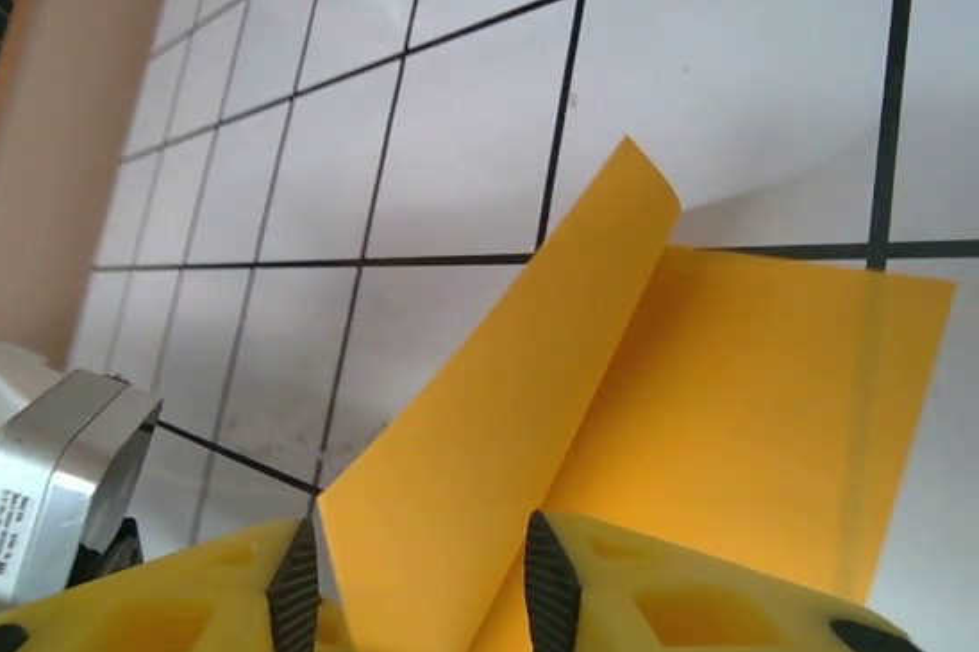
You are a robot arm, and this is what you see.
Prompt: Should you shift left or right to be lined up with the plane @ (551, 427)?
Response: In the photo, the plane @ (551, 427) is found to the right of the gripper.

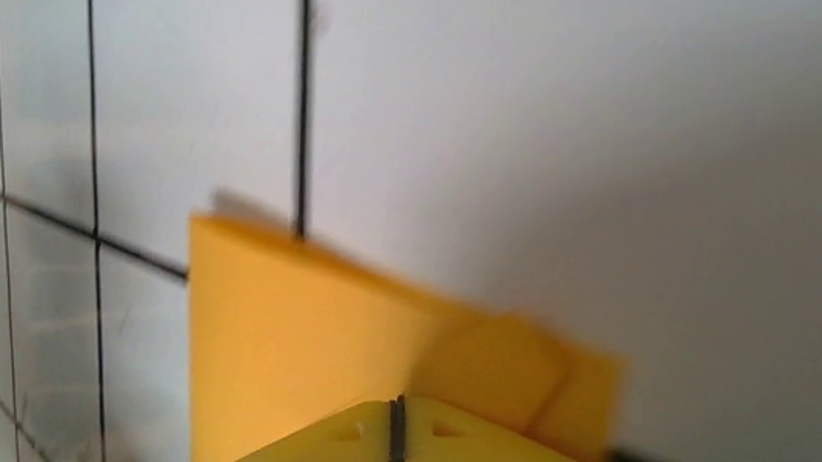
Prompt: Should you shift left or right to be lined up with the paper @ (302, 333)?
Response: In the photo, the paper @ (302, 333) is found to the left of the gripper.

